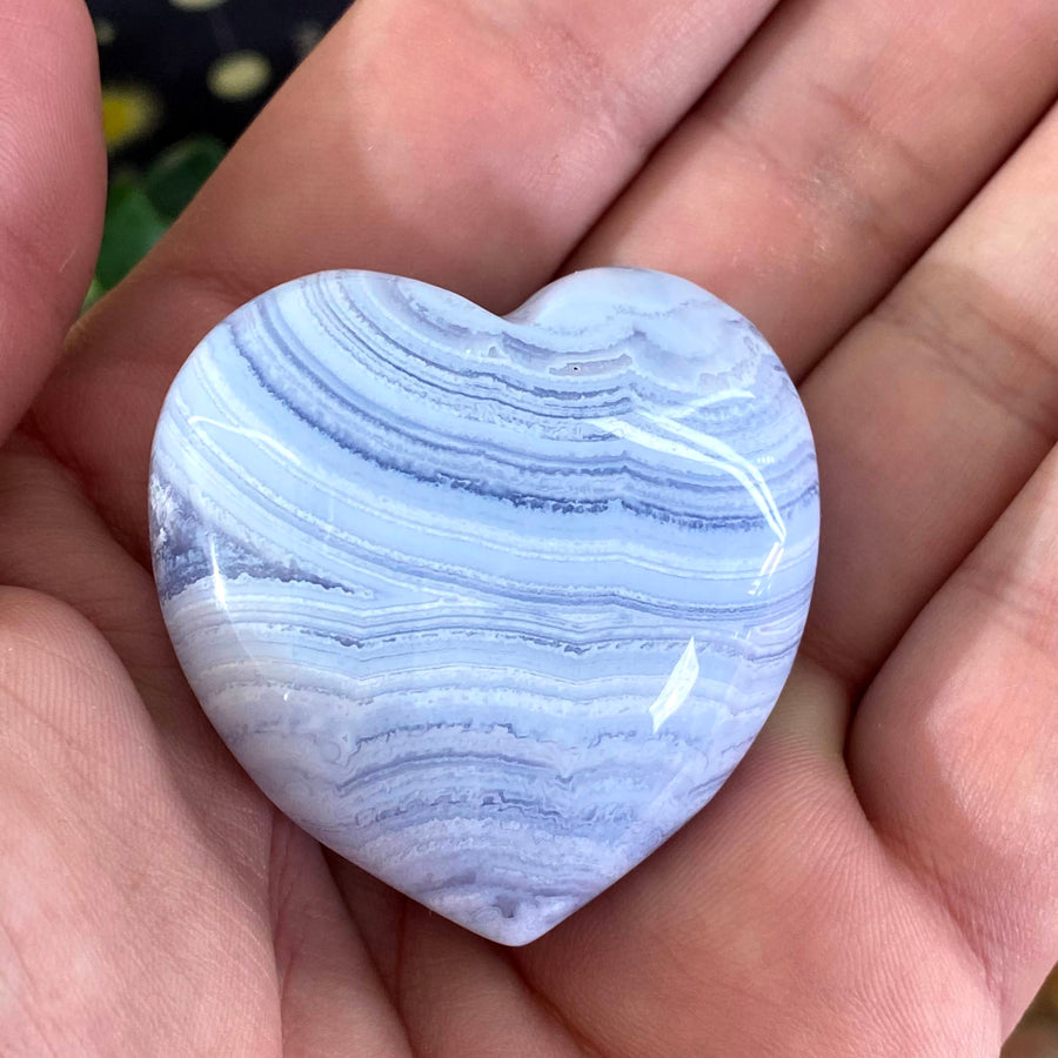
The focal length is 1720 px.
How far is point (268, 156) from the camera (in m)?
0.144
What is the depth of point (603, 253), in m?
0.147
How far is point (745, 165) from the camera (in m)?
0.147
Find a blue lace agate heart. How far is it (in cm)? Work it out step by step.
Position in the image: (484, 569)
Edges: (155, 470), (790, 663)
Size in the image = sqrt((790 - 155)^2 + (663 - 470)^2) = 664 px
Physical size ≈ 4.6 cm
Depth = focal length * physical size / size in the image = 1720 * 4.6 / 664 = 11.9 cm
